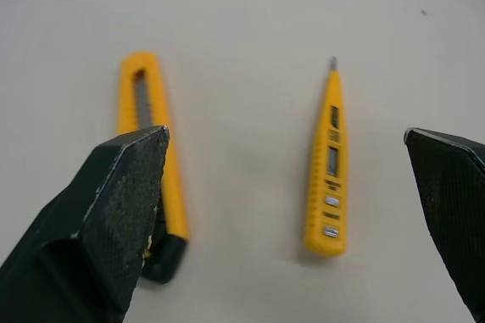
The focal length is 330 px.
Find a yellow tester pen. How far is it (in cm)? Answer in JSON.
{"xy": [325, 235], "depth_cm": 13.8}
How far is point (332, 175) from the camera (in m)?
0.155
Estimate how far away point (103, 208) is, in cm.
6.1
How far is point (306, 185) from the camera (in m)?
0.165
